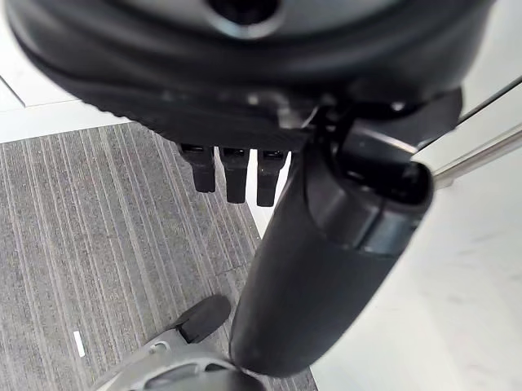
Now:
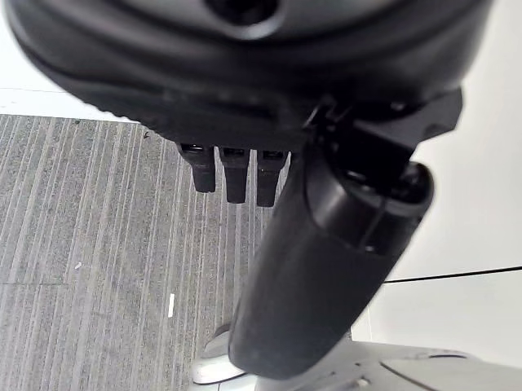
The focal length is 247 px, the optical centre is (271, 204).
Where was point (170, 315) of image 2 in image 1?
[81, 355]
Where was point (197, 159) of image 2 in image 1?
on the gripper
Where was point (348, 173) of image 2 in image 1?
on the gripper
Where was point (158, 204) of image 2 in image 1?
[21, 239]
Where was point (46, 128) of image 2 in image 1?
out of view
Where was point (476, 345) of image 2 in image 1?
hidden
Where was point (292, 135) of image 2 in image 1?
on the gripper
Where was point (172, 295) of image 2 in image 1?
[76, 332]
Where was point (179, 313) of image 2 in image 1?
[92, 348]
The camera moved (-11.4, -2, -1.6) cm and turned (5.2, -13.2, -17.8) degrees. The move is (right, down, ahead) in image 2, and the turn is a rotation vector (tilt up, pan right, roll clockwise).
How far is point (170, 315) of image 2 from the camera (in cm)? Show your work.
Match in image 1: (81, 355)
Lens distortion: small
Corrected for the turn = (81, 355) rotated by (-5.2, 13.2, 17.8) degrees = (118, 310)
Disparity in x = 118 - 170 = -52 px
Pixels from centre = 118 - 271 = -153 px
Depth = (focal length × move right - pixels from centre × move ahead) / disparity = (247 × (-11.4) - (-153) × (-1.6)) / (-52) = (-2815.8 - 244.8) / (-52) = -3060.6 / (-52) = 58.9 cm
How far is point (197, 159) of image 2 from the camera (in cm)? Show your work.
Match in image 1: it moves with the camera, so can't triangulate
Estimated depth ≈ 11.8 cm
